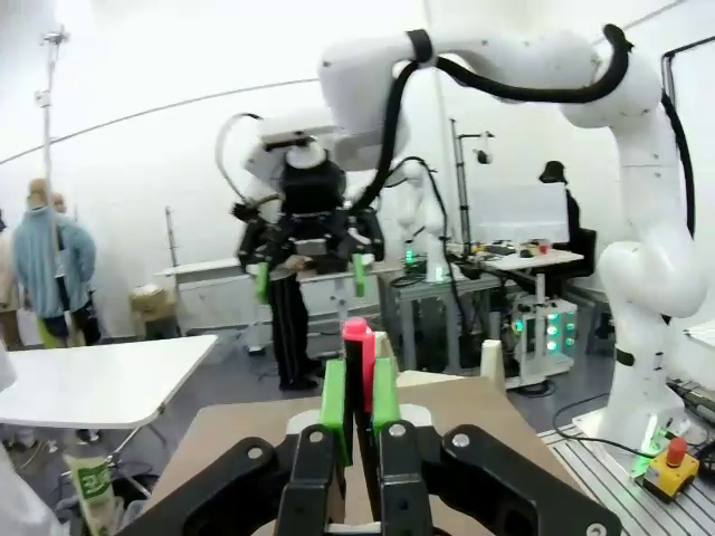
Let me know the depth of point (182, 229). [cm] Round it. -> around 391 cm
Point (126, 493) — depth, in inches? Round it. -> around 64 in
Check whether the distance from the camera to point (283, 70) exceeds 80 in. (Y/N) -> Y
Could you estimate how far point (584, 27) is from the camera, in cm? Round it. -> around 254 cm
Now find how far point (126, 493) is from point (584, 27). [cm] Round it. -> around 449 cm
